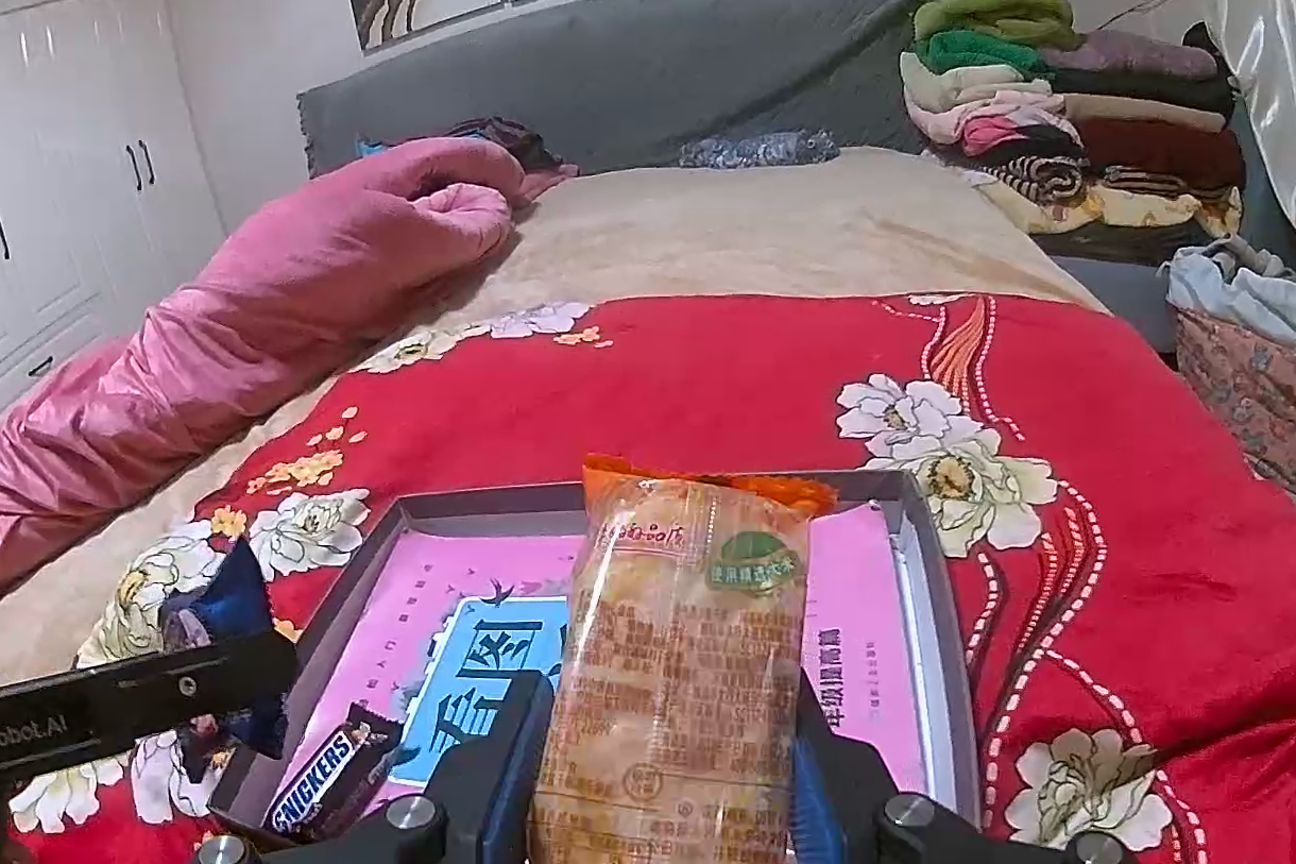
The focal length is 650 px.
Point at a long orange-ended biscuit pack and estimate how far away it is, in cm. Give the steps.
Position in the image: (671, 732)
Endpoints: (549, 727), (789, 748)
Span in pixels = sqrt((789 - 549)^2 + (748 - 727)^2) = 241 px
Physical span ≈ 3.7 cm
Depth = focal length * physical span / span in pixels = 650 * 3.7 / 241 = 10.0 cm
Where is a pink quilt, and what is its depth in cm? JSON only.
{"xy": [246, 350], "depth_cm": 65.3}
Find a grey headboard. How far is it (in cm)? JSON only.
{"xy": [629, 63], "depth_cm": 161.1}
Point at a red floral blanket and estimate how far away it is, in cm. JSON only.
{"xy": [1149, 626], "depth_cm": 21.9}
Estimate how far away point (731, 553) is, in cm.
11.2
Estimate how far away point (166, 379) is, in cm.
58.7
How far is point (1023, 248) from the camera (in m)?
0.706
